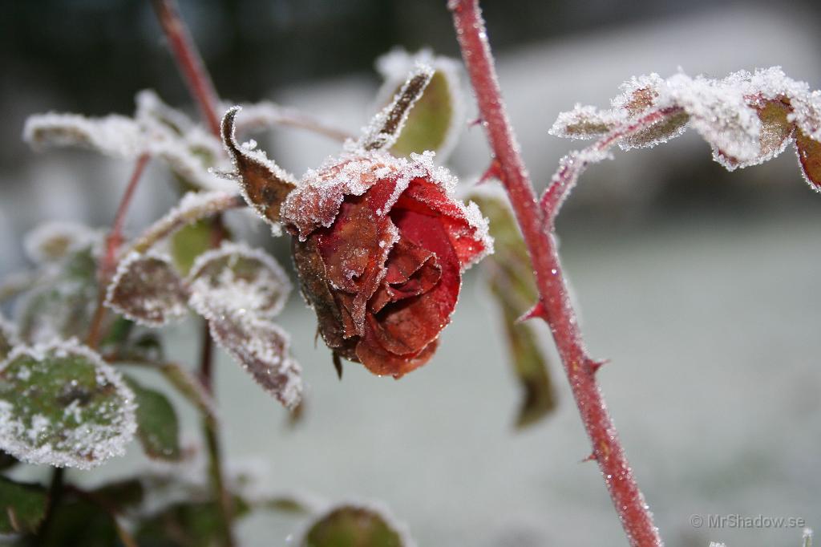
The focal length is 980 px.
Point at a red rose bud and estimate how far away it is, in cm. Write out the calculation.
Location: (382, 254)
Opposite edges: (370, 151), (397, 376)
Span in the image = sqrt((397 - 370)**2 + (376 - 151)**2) = 227 px
Real span ~ 3.7 cm
Distance from the camera = focal length * real span / span in the image = 980 * 3.7 / 227 = 16.0 cm
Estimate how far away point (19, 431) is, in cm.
17.6
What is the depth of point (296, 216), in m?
0.158
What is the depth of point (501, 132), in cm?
16.0
